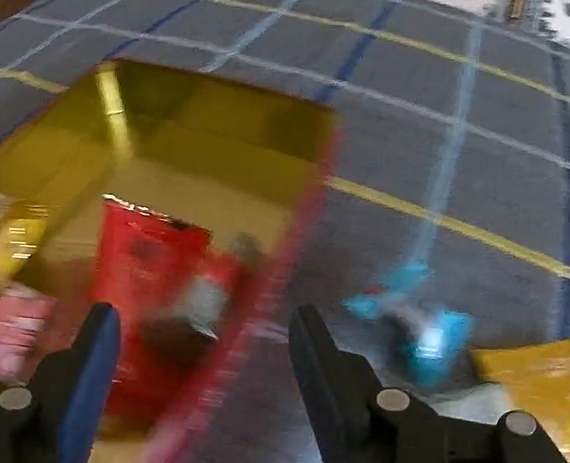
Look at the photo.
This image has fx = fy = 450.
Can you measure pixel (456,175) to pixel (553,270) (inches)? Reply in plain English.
The vector from pixel (456,175) to pixel (553,270) has a length of 3.7 in.
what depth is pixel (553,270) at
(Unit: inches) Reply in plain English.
The z-distance from the camera to pixel (553,270) is 9.6 in.
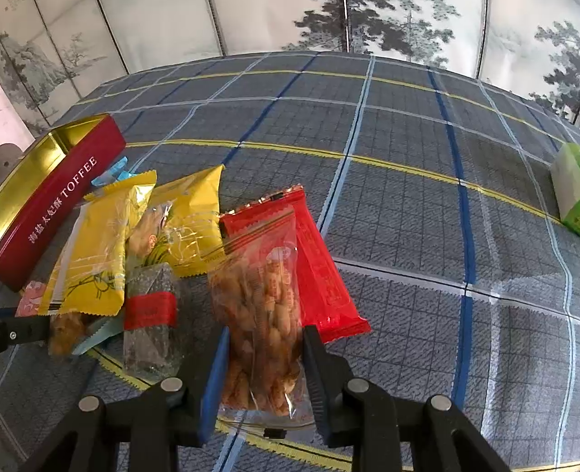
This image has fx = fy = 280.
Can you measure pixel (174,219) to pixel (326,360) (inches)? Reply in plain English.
The vector from pixel (174,219) to pixel (326,360) has a length of 5.5 in.
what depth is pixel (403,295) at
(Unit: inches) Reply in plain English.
The z-distance from the camera to pixel (403,295) is 6.0 in.
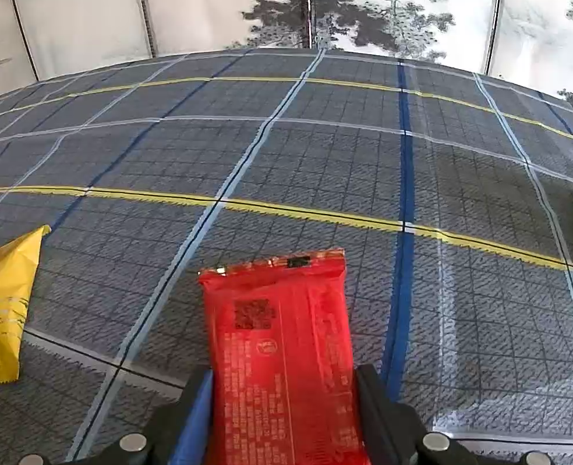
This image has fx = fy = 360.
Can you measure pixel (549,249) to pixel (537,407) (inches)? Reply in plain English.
The vector from pixel (549,249) to pixel (537,407) has a length of 4.1 in.
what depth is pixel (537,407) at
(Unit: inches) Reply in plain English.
The z-distance from the camera to pixel (537,407) is 4.0 in.
